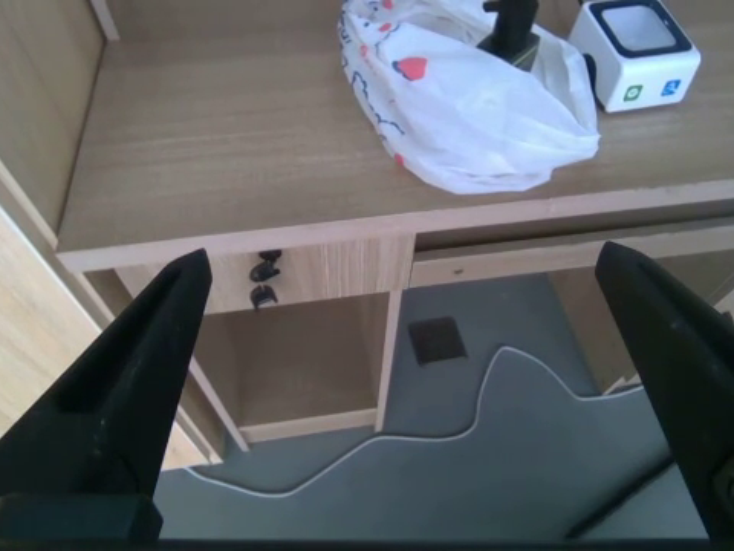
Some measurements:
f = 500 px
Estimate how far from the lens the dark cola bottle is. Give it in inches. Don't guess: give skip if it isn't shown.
skip

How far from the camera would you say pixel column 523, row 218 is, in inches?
19.0 inches

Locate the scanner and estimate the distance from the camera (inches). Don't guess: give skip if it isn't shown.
column 635, row 54, 20.3 inches

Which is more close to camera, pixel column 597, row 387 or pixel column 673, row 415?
pixel column 673, row 415

